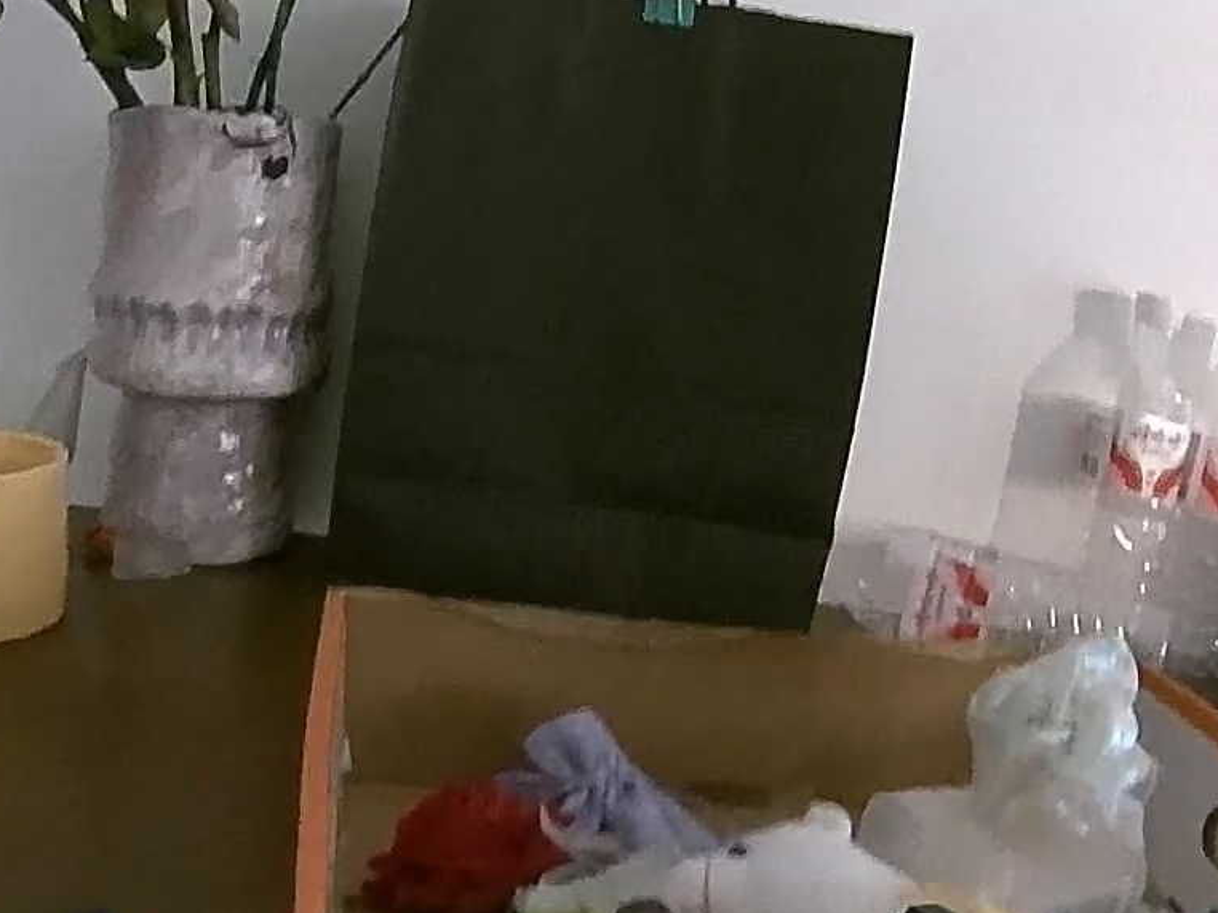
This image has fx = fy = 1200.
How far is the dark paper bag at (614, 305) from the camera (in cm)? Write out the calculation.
Real span ≈ 25.1 cm
Edges: (365, 266), (867, 345)
Apparent span = √((867 − 365)² + (345 − 266)²) = 508 px
Distance from the camera = focal length × real span / apparent span = 1200 × 25.1 / 508 = 59.3 cm
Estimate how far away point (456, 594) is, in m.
0.611
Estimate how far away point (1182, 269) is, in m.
0.648
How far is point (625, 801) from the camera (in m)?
0.379
